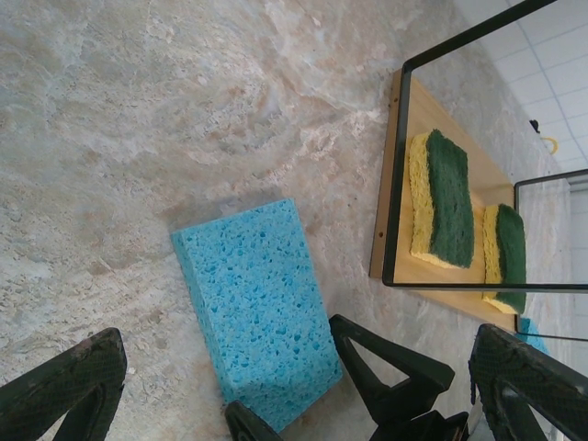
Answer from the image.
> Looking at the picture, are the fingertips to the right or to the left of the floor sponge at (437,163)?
Left.
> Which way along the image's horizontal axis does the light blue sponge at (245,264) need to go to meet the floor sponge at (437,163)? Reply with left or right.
Right.
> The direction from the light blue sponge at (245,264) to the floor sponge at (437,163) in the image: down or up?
Up.
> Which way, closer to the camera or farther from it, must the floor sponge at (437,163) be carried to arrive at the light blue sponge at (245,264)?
Closer.
